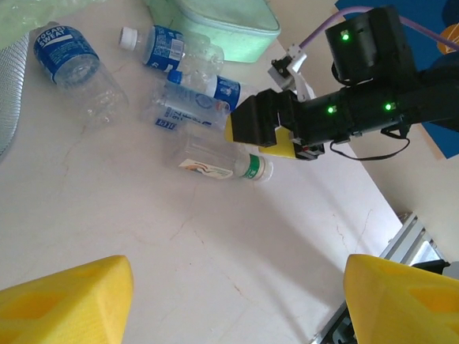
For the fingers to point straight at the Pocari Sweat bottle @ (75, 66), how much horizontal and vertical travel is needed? 0.193m to the left, then 0.008m up
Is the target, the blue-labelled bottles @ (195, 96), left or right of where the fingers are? left
